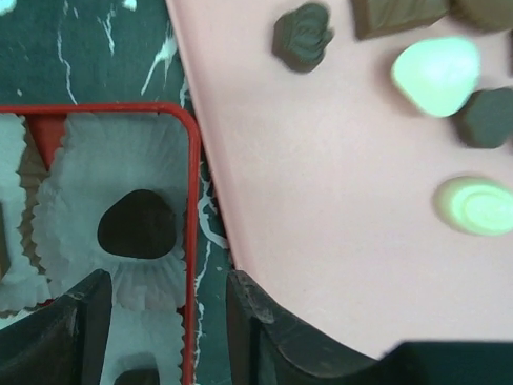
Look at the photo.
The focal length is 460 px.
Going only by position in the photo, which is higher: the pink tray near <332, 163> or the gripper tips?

the pink tray near <332, 163>

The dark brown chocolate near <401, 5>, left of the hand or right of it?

right

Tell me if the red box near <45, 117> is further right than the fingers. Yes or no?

no

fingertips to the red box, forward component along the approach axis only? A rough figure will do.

8 cm

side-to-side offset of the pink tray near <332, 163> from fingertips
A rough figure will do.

right 8 cm

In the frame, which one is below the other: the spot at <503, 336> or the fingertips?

the spot at <503, 336>

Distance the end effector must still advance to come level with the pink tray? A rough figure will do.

7 cm

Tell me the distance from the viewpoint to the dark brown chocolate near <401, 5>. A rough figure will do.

19 cm

